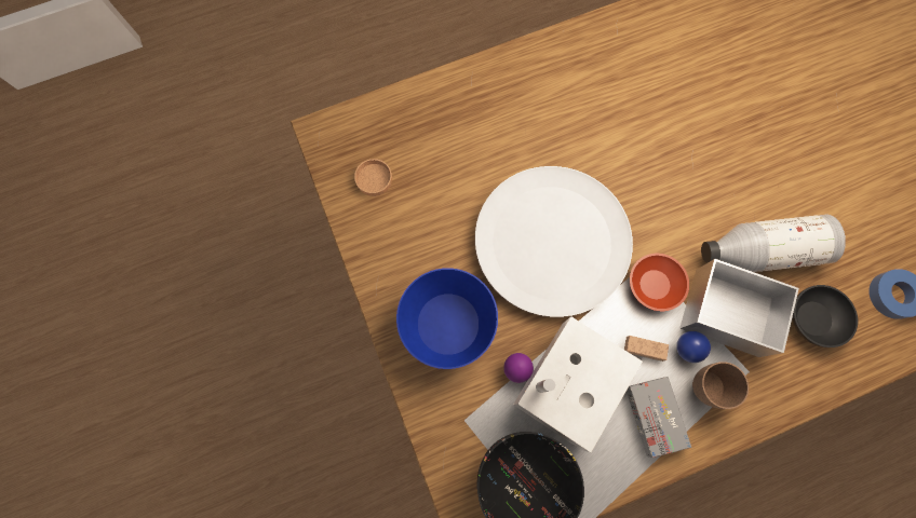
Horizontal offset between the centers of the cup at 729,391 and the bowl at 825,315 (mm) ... 185
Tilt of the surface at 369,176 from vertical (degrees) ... 90
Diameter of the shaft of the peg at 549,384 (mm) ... 14
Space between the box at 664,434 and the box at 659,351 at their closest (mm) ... 22
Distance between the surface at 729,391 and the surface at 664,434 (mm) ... 111
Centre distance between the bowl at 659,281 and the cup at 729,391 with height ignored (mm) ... 154
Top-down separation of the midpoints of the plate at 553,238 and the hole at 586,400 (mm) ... 226
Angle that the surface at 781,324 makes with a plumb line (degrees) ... 0
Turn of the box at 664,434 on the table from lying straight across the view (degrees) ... 76
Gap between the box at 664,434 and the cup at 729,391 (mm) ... 28
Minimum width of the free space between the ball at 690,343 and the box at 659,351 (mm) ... 10
